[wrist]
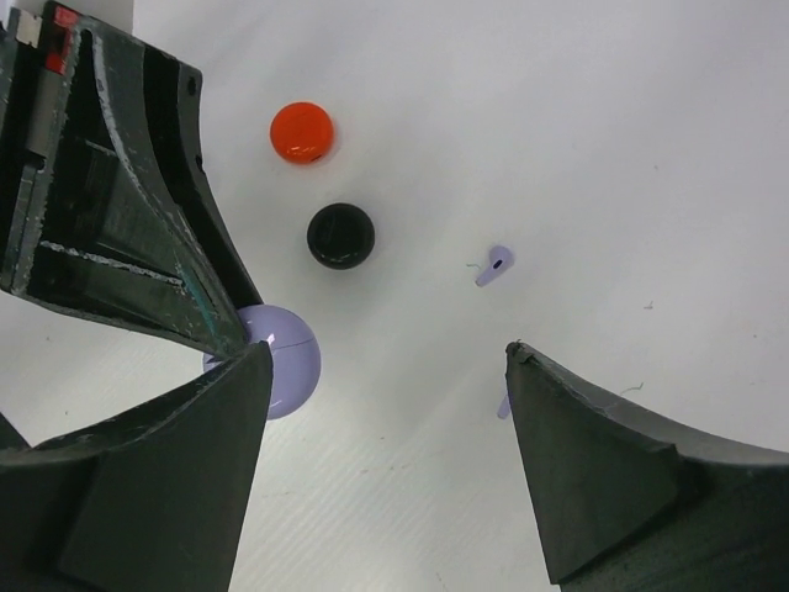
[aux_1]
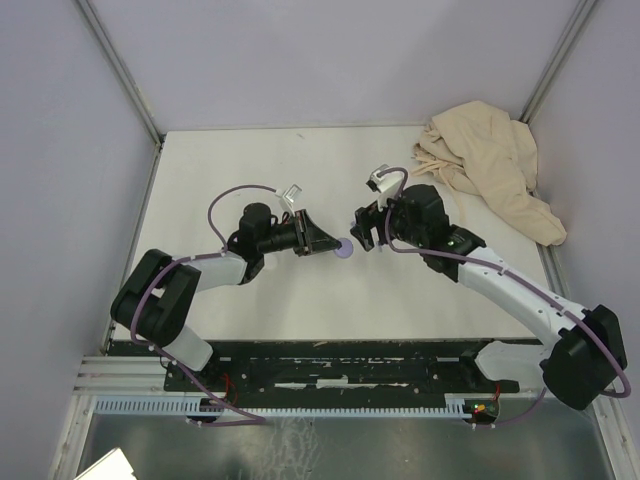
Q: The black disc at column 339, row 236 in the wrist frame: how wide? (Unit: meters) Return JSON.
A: {"result_m": 0.05}
